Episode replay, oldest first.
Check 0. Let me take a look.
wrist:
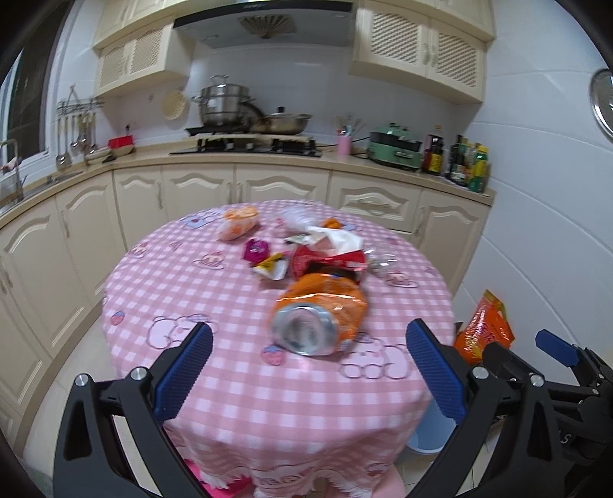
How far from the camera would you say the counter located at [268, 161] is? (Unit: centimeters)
90.6
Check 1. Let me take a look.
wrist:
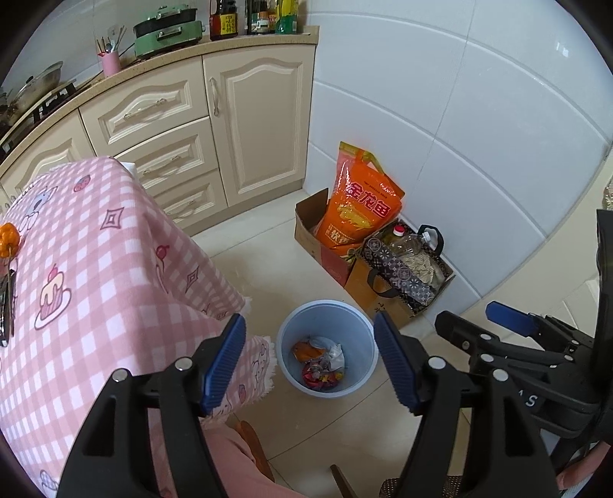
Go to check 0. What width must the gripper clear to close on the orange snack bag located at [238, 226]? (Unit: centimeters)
5.0
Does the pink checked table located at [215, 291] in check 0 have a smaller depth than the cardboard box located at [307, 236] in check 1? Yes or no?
yes
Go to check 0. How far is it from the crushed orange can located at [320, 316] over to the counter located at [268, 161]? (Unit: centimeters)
84.2
